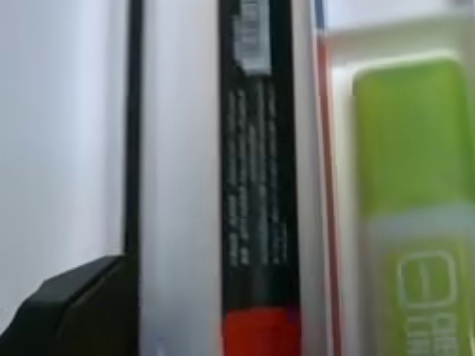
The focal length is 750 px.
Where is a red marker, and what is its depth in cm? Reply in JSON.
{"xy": [259, 217], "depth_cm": 16.0}
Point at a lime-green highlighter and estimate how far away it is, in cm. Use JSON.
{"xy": [423, 198], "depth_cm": 15.7}
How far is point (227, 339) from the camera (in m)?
0.157
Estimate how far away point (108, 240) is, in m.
0.170
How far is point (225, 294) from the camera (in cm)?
15.9
